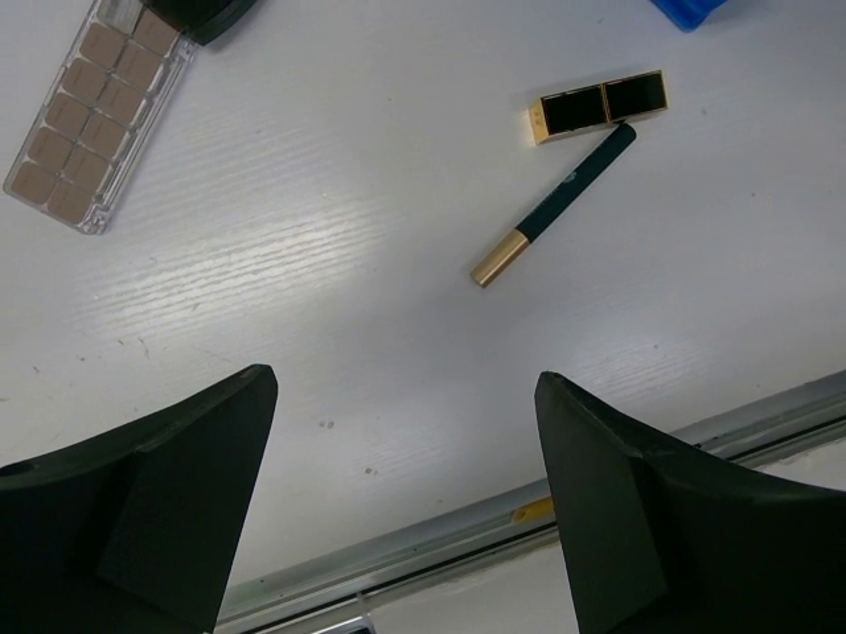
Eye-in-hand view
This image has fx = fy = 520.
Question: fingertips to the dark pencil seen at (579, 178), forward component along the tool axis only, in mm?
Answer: 182 millimeters.

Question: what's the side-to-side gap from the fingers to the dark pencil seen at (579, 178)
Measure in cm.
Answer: 9.8 centimeters to the right.

